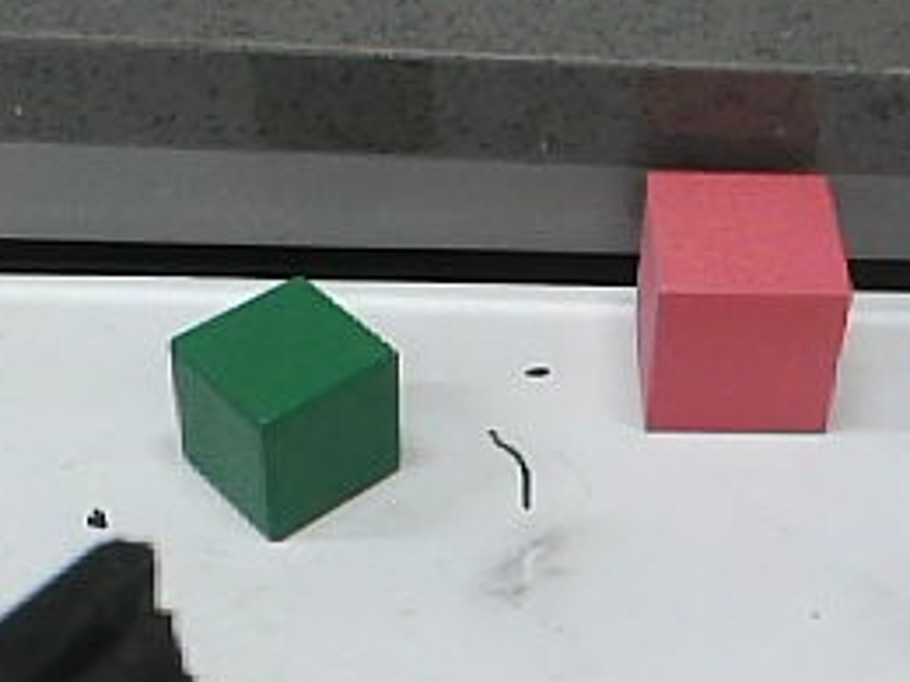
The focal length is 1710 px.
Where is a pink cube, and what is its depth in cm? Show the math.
Location: (747, 281)
Edges: (743, 176), (743, 428)
Span in pixels = 428 - 176 = 252 px
True span: about 8.0 cm
Distance = focal length * true span / span in pixels = 1710 * 8.0 / 252 = 54.3 cm
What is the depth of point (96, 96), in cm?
54.5
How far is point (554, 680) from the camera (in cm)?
47.2
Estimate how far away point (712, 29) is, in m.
0.557
